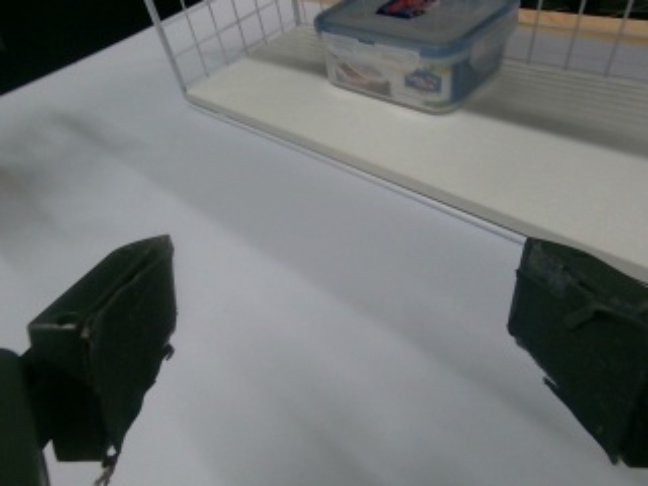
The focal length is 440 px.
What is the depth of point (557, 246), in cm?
8.4
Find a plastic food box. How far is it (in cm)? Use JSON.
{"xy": [414, 49], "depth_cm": 26.9}
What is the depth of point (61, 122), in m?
0.43
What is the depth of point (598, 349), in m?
0.07
